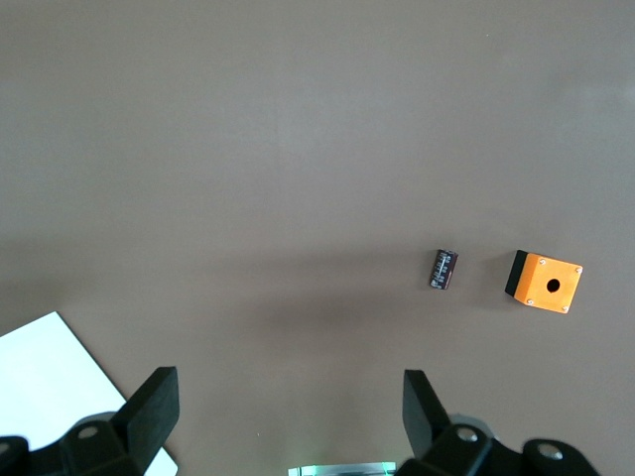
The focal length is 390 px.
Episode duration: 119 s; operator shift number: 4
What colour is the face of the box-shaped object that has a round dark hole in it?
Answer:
Orange
I want to know how far the surface at (121, 139) is from the camera. Measure in m. Round it.
Answer:
0.60 meters.
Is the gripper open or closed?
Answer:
Open
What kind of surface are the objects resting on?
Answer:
A plain, smooth grey surface
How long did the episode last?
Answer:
119 s
Camera distance of the small black cylinder at (444, 269) in m? Round it.
Answer:
0.61 meters.
